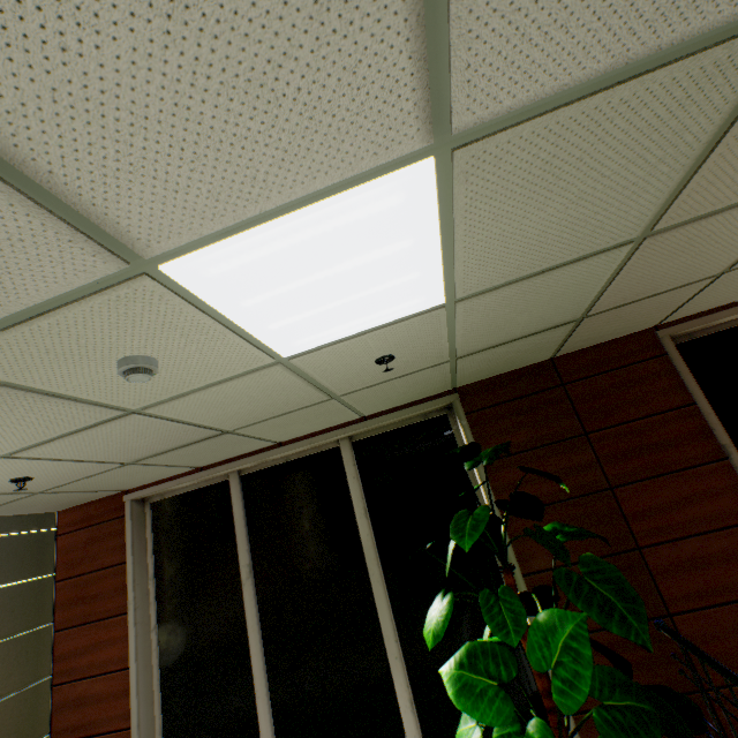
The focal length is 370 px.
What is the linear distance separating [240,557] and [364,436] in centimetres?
187

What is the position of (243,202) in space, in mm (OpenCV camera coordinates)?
(-362, -482, 1066)

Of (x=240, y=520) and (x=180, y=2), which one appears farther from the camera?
(x=240, y=520)

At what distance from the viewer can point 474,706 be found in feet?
6.39

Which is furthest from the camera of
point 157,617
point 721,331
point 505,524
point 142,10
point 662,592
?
point 157,617

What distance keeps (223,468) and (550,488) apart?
11.2ft

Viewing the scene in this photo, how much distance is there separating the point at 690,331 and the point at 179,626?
6095 mm

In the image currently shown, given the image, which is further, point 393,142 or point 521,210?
point 521,210

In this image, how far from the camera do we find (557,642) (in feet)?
6.05

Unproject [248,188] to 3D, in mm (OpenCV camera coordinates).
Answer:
(-336, -503, 1028)

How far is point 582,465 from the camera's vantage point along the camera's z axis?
11.1 feet

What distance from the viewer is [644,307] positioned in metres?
2.94

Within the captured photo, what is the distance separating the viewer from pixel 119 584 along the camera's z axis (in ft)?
13.4

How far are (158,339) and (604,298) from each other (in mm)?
2716

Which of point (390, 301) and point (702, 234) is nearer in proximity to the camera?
point (390, 301)

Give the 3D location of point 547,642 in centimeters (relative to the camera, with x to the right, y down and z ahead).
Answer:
(91, 140, 189)

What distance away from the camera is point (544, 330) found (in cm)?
287

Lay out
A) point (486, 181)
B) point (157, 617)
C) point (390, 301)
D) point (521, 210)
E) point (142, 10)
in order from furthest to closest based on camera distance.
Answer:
1. point (157, 617)
2. point (390, 301)
3. point (521, 210)
4. point (486, 181)
5. point (142, 10)

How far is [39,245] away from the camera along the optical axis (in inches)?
40.4

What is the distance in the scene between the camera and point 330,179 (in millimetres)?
1069

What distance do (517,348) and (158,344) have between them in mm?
2628

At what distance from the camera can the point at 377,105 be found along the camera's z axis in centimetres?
91

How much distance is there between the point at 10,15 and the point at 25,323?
40.1 inches
